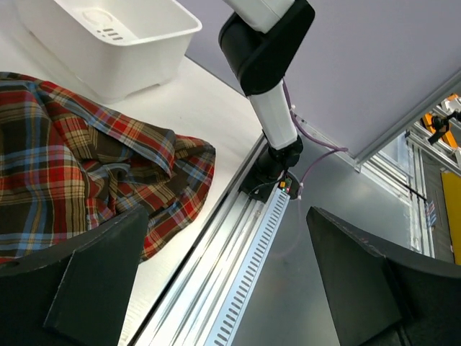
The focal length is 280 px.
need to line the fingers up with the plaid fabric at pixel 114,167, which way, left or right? left
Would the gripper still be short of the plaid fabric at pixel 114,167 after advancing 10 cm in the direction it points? Yes.
